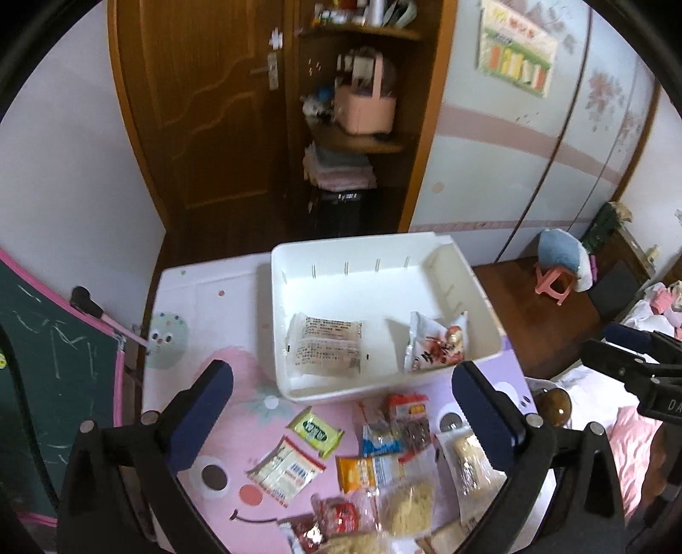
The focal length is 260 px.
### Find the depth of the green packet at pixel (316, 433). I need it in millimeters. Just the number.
311

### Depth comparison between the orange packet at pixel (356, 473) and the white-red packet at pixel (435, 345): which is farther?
white-red packet

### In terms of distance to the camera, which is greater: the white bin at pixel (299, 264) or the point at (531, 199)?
point at (531, 199)

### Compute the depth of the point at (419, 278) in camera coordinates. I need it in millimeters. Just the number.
495

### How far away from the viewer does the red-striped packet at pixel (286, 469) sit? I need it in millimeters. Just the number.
280

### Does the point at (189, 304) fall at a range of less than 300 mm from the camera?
No

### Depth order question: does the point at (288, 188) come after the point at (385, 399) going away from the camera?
Yes

